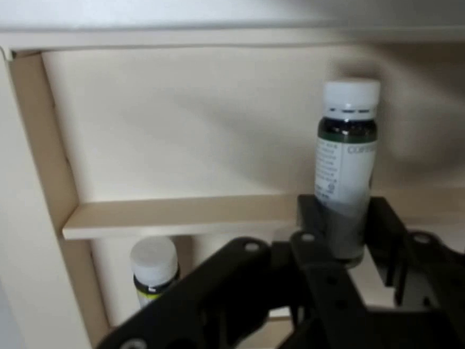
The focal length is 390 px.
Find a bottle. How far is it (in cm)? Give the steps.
Pixel: (348, 129)
Edges: (315, 169), (371, 174)
Apparent size = sqrt((371 - 315)^2 + (174 - 169)^2) = 56 px
True size ≈ 2.3 cm
Depth = focal length * true size / apparent size = 390 * 2.3 / 56 = 16.0 cm
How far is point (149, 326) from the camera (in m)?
0.09
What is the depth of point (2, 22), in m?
0.18
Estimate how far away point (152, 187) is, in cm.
21.2
